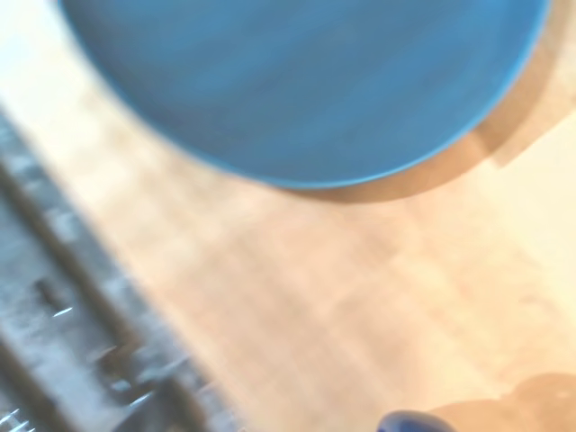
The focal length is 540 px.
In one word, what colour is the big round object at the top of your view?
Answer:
Blue
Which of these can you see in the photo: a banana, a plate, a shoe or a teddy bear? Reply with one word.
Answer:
Plate
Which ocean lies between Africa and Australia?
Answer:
The Indian Ocean lies between Africa and Australia.
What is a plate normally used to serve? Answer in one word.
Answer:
Food
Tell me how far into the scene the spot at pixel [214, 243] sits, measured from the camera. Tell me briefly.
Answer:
0.236 m.
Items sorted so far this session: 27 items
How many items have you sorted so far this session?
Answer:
I have sorted 27 items so far this session.
